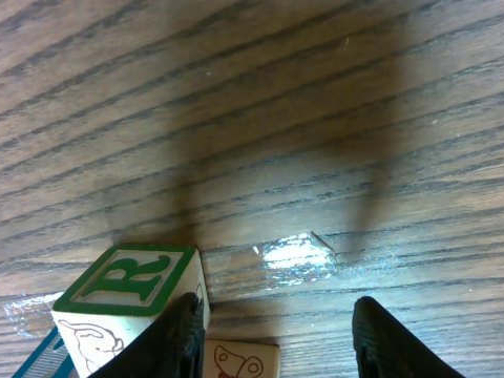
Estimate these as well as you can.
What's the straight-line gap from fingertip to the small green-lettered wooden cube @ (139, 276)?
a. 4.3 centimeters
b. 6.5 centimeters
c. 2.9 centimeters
a.
